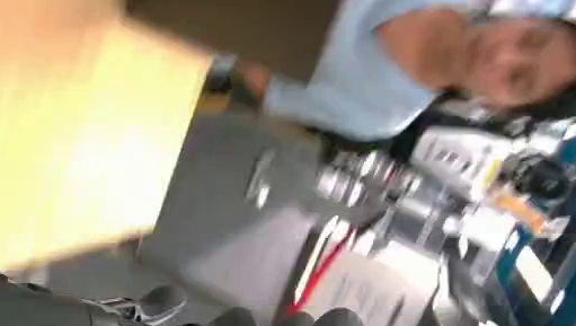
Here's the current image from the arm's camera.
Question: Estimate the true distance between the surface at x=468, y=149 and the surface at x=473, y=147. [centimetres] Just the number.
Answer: 2.1

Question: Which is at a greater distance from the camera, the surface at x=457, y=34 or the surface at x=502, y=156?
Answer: surface at x=502, y=156

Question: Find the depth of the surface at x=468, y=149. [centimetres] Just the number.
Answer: 191.7

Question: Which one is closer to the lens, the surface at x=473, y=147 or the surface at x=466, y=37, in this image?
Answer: surface at x=466, y=37

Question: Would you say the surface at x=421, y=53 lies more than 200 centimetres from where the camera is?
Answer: No

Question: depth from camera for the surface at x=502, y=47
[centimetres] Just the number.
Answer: 82.4

